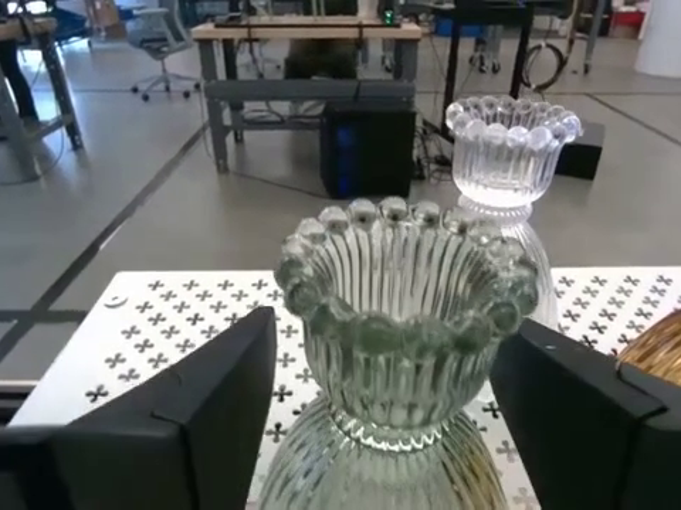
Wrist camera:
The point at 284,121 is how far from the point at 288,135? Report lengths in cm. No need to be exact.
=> 67
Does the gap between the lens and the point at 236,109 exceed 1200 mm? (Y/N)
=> Y
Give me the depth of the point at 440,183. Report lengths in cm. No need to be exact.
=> 274
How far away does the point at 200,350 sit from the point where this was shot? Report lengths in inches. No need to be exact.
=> 3
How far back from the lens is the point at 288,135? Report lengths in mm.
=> 3452
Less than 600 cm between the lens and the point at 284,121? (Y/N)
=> Y
